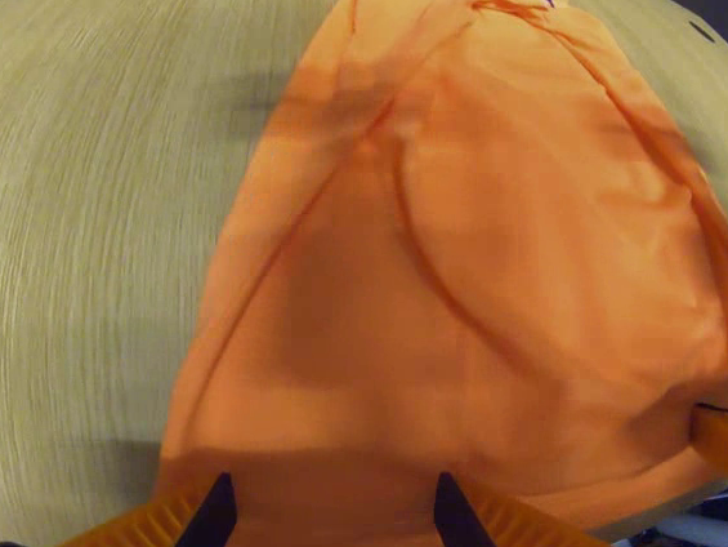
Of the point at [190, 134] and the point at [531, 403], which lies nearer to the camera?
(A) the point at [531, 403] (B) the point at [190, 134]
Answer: A
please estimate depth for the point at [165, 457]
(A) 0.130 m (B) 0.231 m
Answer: A
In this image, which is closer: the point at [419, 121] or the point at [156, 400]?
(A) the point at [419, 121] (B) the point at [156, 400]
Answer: B
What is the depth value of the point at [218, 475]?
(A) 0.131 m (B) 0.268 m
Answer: A
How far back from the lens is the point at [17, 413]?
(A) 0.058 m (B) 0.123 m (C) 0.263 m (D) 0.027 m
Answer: B
